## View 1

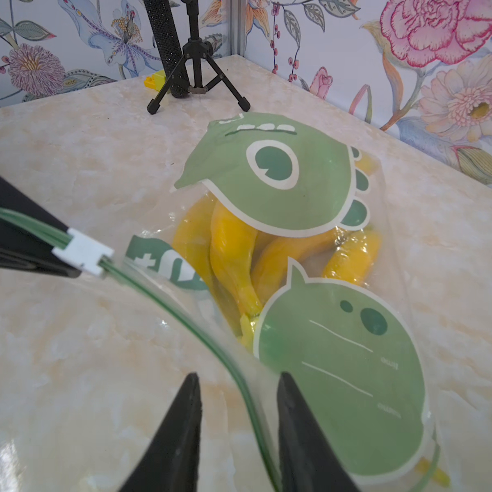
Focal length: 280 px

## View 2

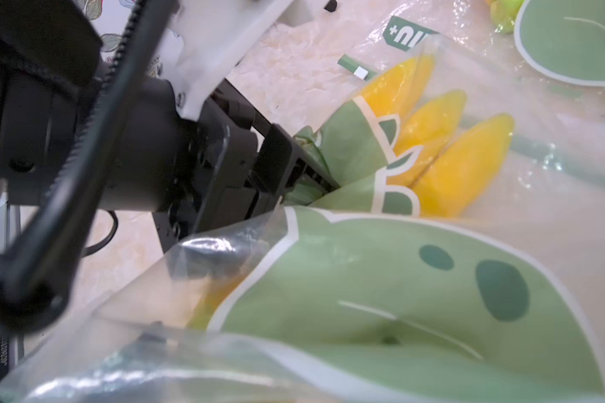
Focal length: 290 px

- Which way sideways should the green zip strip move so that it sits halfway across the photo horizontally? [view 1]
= right
